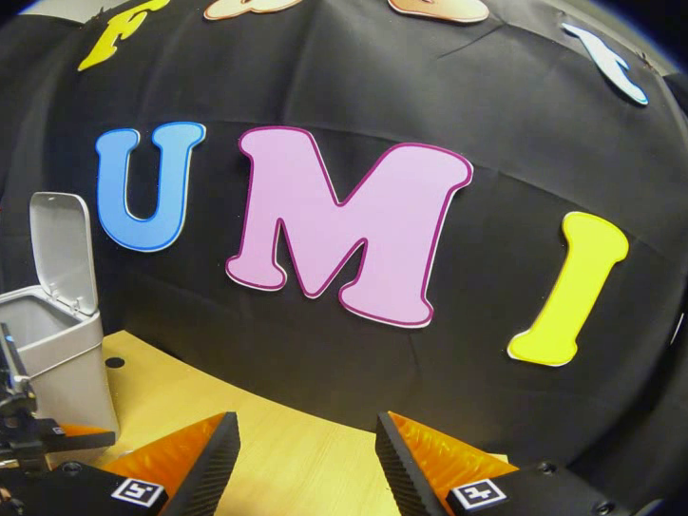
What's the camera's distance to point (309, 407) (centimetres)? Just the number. 54.8
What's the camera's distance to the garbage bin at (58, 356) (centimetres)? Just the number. 22.9
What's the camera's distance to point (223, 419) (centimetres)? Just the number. 11.9
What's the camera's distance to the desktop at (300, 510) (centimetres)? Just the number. 30.4
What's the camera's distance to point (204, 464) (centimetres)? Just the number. 7.6
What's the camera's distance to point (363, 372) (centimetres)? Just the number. 49.2
